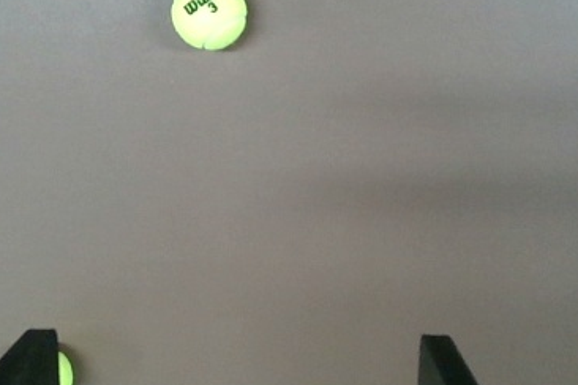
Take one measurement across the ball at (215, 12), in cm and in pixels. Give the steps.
Actual size: about 6.8 cm
Opposite edges: (171, 12), (247, 12)
Size in the image = 247 - 171 = 76 px
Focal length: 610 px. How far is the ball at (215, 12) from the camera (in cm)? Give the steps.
Depth = focal length * actual size / size in the image = 610 * 6.8 / 76 = 54.6 cm
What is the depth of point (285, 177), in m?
0.631
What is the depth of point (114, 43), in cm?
60.4
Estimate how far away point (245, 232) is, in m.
0.641
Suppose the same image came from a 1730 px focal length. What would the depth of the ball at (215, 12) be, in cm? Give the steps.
Depth = focal length * actual size / size in the image = 1730 * 6.8 / 76 = 154.8 cm
